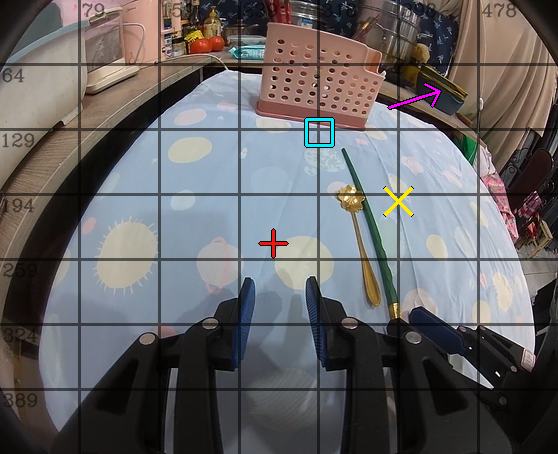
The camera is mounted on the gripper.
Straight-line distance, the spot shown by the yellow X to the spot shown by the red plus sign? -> around 6.1 inches
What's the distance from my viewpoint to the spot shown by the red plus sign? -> around 6.6 inches
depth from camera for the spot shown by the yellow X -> around 8.6 inches
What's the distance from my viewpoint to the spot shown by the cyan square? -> around 11.0 inches
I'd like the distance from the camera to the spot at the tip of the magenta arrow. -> around 20.3 inches
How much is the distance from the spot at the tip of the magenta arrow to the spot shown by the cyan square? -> around 27.8 inches
